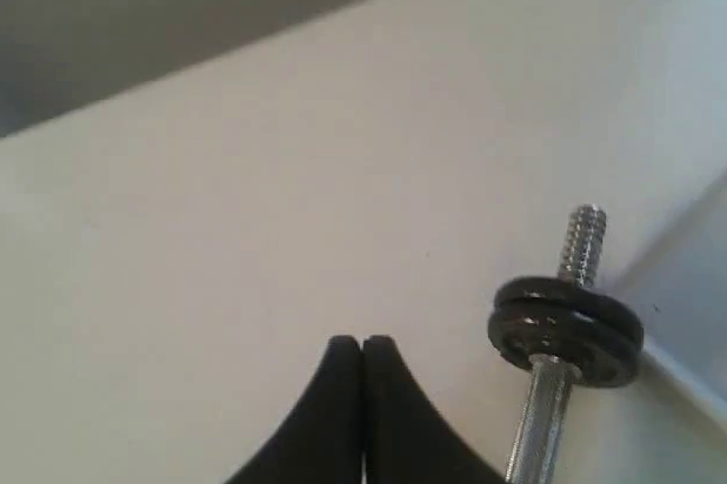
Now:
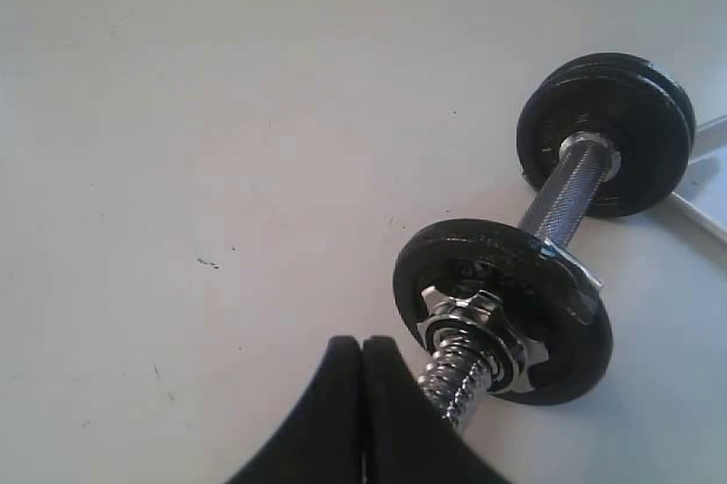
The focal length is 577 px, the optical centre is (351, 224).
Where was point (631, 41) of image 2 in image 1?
[586, 89]
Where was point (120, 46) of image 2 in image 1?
[109, 236]
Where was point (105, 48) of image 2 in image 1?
[97, 244]
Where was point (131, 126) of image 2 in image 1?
[154, 356]
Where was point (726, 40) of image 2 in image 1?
[683, 58]
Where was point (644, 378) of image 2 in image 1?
out of view
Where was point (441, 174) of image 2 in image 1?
[432, 353]
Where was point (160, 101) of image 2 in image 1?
[168, 312]
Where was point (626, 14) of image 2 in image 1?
[578, 39]
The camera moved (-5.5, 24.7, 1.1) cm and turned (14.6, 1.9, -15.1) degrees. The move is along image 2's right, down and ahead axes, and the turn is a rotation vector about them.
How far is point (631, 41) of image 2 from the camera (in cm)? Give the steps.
Same point in image 1: (586, 89)
Lens distortion: small
Corrected for the turn = (586, 89) rotated by (-14.6, -1.9, 15.1) degrees = (568, 299)
Disparity in y = 299 - 41 = 258 px
Pixels from centre = 299 - 224 = 75 px
Depth = (focal length × move down - pixels from centre × move ahead) / disparity = (577 × 24.7 - 75 × 1.1) / 258 = (14251.9 - 82.5) / 258 = 14169.4 / 258 = 54.9 cm
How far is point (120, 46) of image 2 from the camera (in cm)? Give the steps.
Same point in image 1: (109, 236)
Lens distortion: small
Corrected for the turn = (109, 236) rotated by (-14.6, -1.9, 15.1) degrees = (66, 317)
Disparity in y = 317 - 46 = 271 px
Pixels from centre = 317 - 224 = 93 px
Depth = (focal length × move down - pixels from centre × move ahead) / disparity = (577 × 24.7 - 93 × 1.1) / 271 = (14251.9 - 102.3) / 271 = 14149.6 / 271 = 52.2 cm
